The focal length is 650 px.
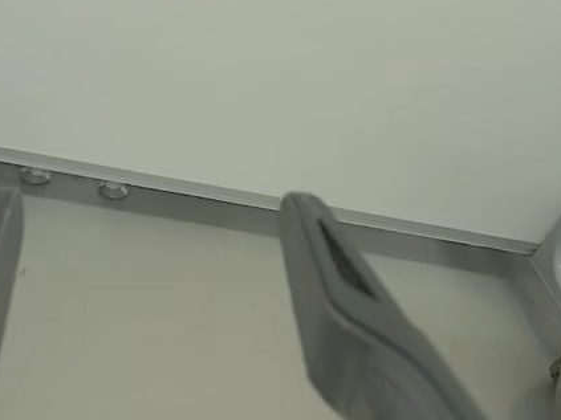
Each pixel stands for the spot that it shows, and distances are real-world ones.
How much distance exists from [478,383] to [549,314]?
0.604ft

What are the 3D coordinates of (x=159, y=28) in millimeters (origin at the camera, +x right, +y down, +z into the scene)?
(-126, -194, 679)

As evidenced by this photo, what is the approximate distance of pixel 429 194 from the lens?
2.864ft

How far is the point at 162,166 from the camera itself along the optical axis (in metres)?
0.786

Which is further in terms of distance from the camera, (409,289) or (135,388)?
(409,289)

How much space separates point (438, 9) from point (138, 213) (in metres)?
0.433

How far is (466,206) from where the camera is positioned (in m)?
0.893

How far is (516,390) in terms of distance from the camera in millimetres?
831

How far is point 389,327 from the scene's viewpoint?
9.3 cm

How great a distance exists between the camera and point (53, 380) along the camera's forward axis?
618mm

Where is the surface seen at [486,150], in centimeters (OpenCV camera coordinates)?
(24.1, -7.2, 84.3)

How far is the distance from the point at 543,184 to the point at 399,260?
0.200 meters

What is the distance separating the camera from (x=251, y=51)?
71.3 cm

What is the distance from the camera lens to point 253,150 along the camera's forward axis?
792 millimetres

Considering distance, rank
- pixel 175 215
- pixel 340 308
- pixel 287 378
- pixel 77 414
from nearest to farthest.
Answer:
1. pixel 340 308
2. pixel 77 414
3. pixel 287 378
4. pixel 175 215

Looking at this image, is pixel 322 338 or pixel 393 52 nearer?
pixel 322 338

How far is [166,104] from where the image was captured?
2.406 ft

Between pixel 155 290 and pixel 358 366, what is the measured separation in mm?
694

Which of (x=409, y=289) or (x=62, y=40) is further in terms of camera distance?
(x=409, y=289)

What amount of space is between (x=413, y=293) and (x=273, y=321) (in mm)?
215

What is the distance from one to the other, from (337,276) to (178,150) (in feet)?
2.262

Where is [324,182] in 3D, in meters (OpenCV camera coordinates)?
(0.052, -0.035, 0.829)

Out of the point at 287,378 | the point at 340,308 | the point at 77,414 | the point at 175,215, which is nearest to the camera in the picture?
the point at 340,308
